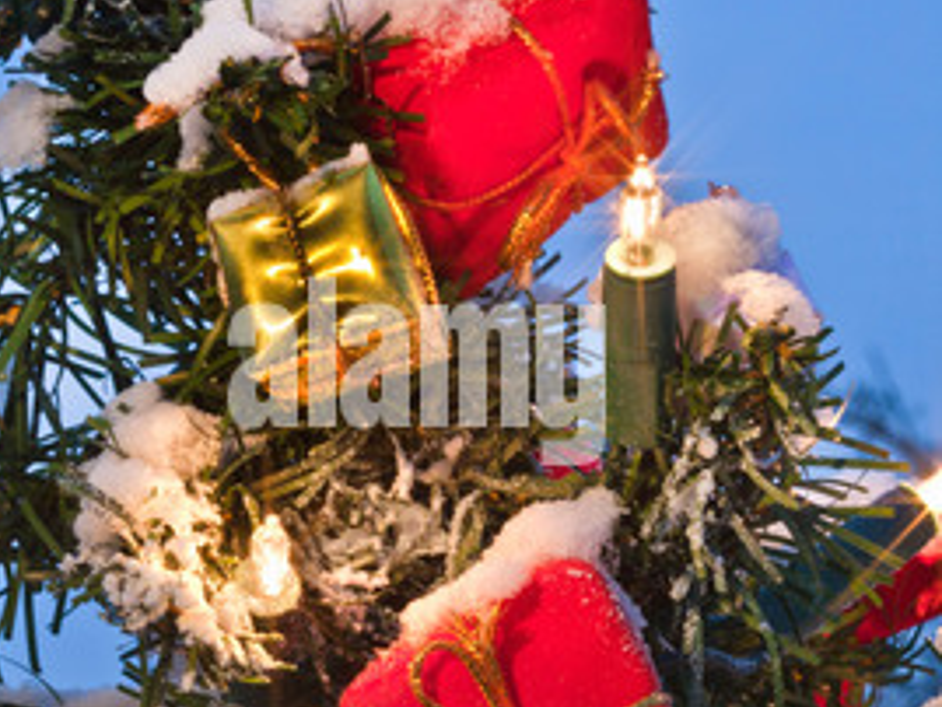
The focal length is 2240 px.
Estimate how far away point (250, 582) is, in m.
0.356
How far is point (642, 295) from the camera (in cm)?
32.8
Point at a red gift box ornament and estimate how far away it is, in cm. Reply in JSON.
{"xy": [523, 92], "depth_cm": 36.1}
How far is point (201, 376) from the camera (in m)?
0.369
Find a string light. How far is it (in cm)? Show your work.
Location: (642, 215)
Edges: (635, 264), (646, 159)
Size in the image = √((646 − 635)² + (264 − 159)²) = 106 px
Physical size ≈ 1.5 cm
Distance from the camera = focal length × physical size / size in the image = 2240 × 1.5 / 106 = 31.7 cm
